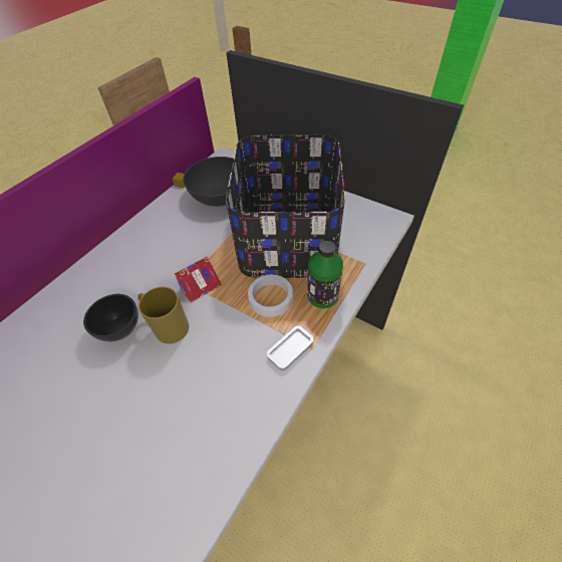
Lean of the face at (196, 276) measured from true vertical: 43°
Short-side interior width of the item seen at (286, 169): 226mm
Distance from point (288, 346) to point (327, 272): 166mm
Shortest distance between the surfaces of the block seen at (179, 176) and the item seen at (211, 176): 37mm
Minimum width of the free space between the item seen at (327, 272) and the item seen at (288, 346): 66mm
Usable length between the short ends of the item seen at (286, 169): 263mm
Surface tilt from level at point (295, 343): 1°
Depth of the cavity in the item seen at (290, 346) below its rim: 8mm
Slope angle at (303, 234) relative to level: 90°
